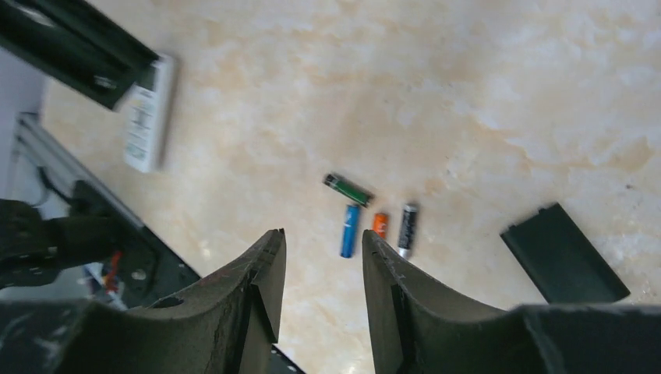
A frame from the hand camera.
Input: If this photo were rotated 180 degrees, which would then sit nearer the top edge, the small white remote at (152, 89) or the blue battery at (351, 209)?
Output: The blue battery.
Input: Pick the item nearer the photo's right edge: the dark green battery at (336, 182) or the small white remote at (152, 89)?
Output: The dark green battery.
Input: With a gradient filter shading the lower part of the frame, which of the small white remote at (152, 89) or the dark green battery at (336, 182) receives heavier shading?
Output: The dark green battery.
Input: Which edge should a side-to-side scan start from, left or right, if the small white remote at (152, 89) is meant to come after the blue battery at (351, 209)?
Output: Right.
